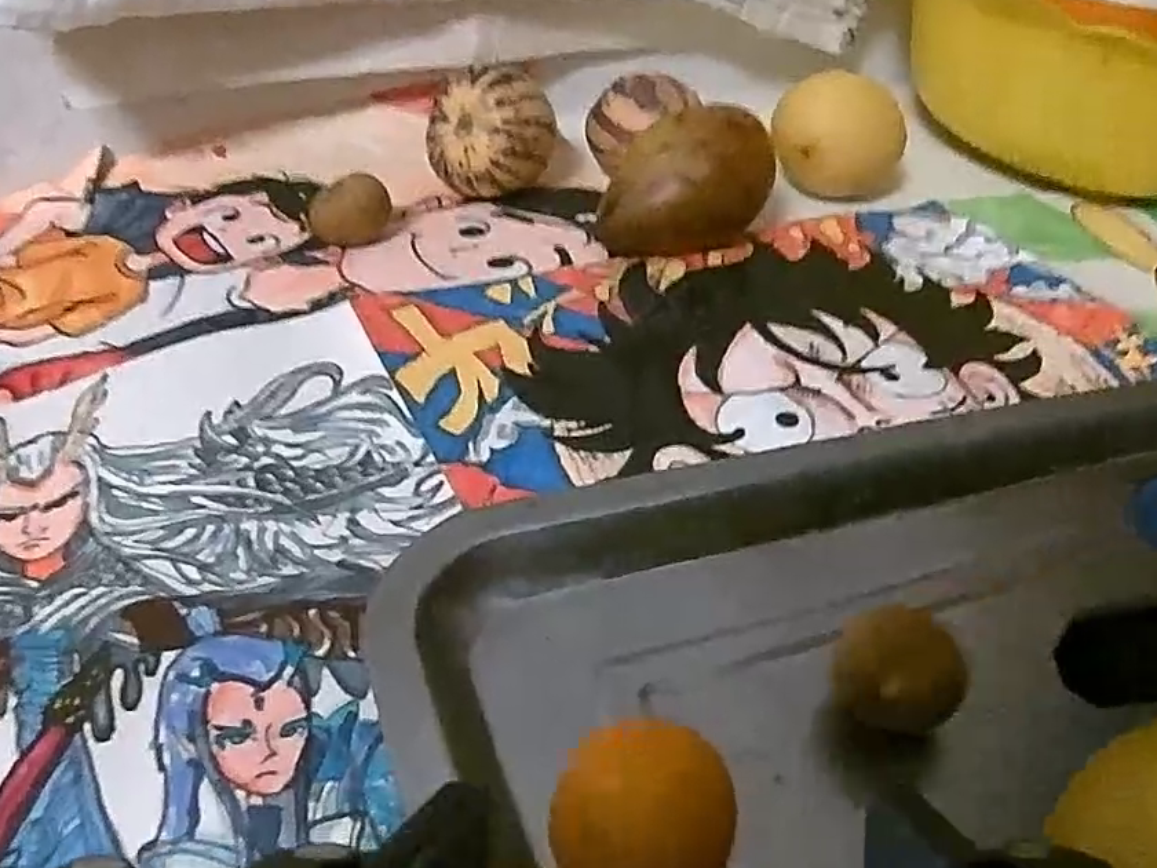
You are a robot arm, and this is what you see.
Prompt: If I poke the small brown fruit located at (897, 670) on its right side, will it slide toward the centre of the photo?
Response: yes

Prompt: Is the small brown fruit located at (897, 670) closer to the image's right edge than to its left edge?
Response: yes

